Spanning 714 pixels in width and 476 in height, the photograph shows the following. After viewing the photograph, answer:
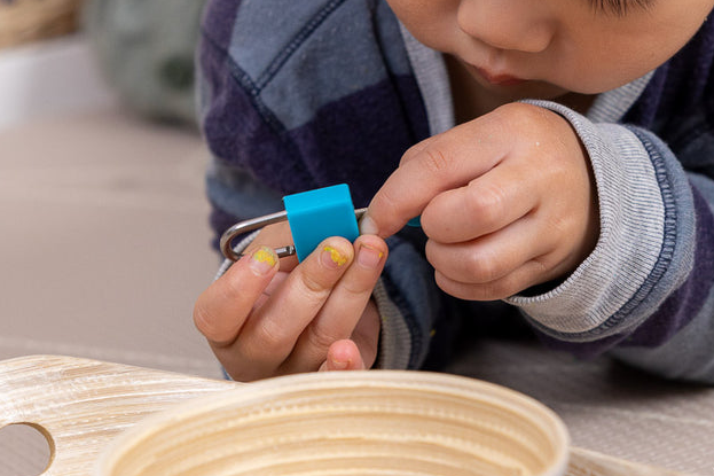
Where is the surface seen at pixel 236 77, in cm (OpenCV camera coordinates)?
(-5, -7, 73)

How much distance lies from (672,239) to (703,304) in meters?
0.05

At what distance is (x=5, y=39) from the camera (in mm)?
1268

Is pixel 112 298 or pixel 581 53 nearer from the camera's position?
pixel 581 53

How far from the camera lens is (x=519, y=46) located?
0.57 meters

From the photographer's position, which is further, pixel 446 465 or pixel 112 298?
pixel 112 298

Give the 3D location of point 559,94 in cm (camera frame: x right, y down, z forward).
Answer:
(9, -6, 74)

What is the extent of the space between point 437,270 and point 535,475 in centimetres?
11

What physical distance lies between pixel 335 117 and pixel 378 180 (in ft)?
0.12

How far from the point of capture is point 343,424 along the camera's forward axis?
56 centimetres

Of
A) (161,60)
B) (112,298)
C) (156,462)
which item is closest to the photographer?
(156,462)

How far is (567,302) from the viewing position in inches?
24.7

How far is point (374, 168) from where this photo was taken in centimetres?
75

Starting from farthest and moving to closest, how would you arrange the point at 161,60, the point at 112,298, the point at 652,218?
the point at 161,60, the point at 112,298, the point at 652,218

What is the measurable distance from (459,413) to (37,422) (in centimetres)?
17

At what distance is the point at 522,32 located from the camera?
56cm

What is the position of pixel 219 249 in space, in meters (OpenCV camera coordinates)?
(-0.06, 0.00, 0.71)

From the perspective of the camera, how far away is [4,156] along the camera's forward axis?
1177 millimetres

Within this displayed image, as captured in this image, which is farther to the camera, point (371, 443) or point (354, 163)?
point (354, 163)

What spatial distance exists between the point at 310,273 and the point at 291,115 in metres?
0.14

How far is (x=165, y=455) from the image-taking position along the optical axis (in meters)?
0.53

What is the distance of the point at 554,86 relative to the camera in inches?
27.4

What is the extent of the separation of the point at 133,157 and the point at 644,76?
0.53 meters
